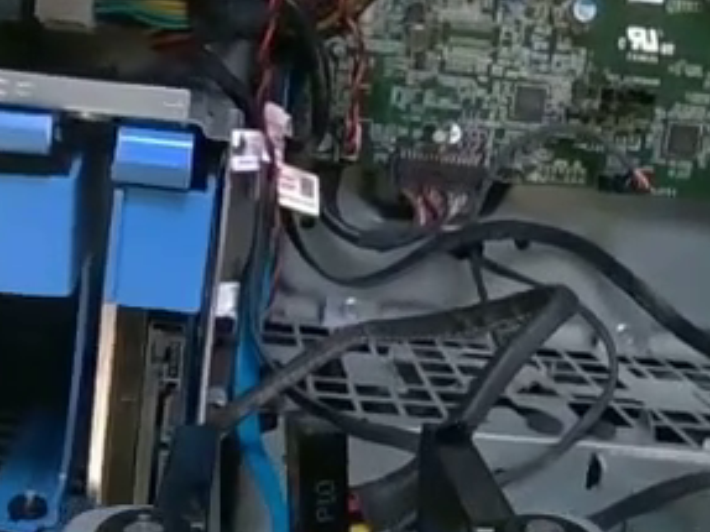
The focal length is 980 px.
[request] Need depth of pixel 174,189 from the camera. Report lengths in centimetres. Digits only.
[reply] 20.5
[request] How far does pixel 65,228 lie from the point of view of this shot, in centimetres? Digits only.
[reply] 20.6
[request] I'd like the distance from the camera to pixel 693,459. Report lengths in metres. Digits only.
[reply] 0.304
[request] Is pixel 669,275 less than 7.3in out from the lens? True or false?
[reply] false
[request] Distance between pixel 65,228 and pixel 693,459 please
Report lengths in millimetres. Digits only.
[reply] 198
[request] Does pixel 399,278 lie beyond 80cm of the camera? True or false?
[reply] false
